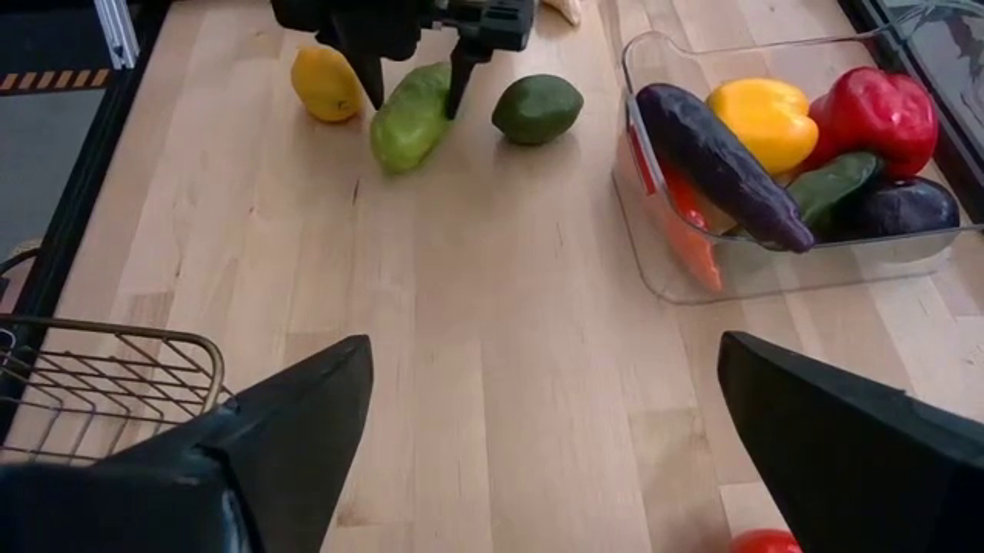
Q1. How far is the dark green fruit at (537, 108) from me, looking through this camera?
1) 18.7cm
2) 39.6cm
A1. 2

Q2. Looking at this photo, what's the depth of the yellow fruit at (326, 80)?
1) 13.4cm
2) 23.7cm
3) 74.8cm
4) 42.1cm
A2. 4

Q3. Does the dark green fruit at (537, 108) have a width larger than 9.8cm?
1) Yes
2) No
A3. 2

